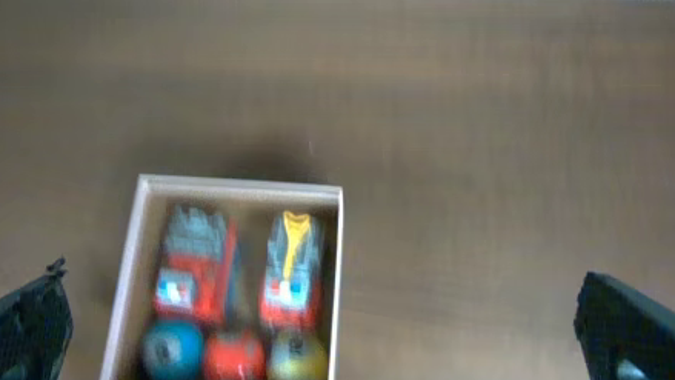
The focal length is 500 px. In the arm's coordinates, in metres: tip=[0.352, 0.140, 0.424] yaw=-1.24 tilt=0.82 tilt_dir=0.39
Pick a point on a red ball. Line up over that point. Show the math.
Red ball: at (234, 348)
Going straight down, the gripper lands at: (341, 324)
Offset right in the picture ~ -0.097 m
Offset up in the picture ~ -0.022 m
Picture right, in the arm's axes = (cos(yaw), sin(yaw)) = (cos(-1.24), sin(-1.24)) = (0.325, -0.946)
Picture up, in the arm's axes = (-sin(yaw), cos(yaw)) = (0.946, 0.325)
Move = offset right * picture right + offset up * picture up = -0.097 * (0.325, -0.946) + (-0.022) * (0.946, 0.325) = (-0.052, 0.085) m
New position = tip + move = (0.352, 0.140) + (-0.052, 0.085) = (0.300, 0.225) m
Length of the move = sqrt((-0.052)**2 + 0.085**2) = 0.100 m
Lined up to begin with (within 0.02 m)? 0.100 >= 0.02, so no
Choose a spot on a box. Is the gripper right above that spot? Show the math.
Box: at (163, 191)
Going straight down, the gripper lands at: (341, 324)
Offset right in the picture ~ -0.171 m
Offset up in the picture ~ 0.119 m
Picture right, in the arm's axes = (cos(yaw), sin(yaw)) = (cos(-1.24), sin(-1.24)) = (0.325, -0.946)
Picture up, in the arm's axes = (-sin(yaw), cos(yaw)) = (0.946, 0.325)
Move = offset right * picture right + offset up * picture up = -0.171 * (0.325, -0.946) + 0.119 * (0.946, 0.325) = (0.057, 0.200) m
New position = tip + move = (0.352, 0.140) + (0.057, 0.200) = (0.409, 0.340) m
Length of the move = sqrt(0.057**2 + 0.200**2) = 0.208 m
Lined up (within 0.02 m)? 0.208 >= 0.02, so no
